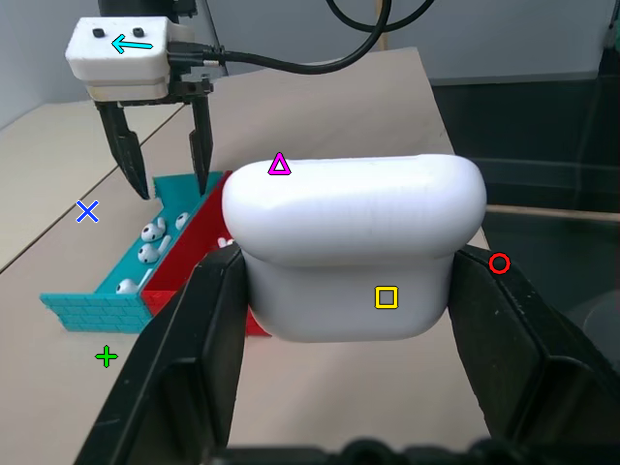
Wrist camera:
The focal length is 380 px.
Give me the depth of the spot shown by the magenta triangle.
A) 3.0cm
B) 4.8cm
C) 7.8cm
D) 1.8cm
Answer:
C) 7.8cm
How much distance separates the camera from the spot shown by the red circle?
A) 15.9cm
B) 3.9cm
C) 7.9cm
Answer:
C) 7.9cm
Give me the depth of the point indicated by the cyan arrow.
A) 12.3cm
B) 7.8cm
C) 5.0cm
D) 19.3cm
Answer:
D) 19.3cm
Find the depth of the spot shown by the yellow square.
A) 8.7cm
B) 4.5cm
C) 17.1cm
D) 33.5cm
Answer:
A) 8.7cm
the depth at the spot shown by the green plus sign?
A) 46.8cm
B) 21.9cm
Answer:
B) 21.9cm
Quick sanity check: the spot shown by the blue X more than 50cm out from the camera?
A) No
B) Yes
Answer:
A) No
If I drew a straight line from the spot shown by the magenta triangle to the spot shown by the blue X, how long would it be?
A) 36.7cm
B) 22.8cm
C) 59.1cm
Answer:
A) 36.7cm
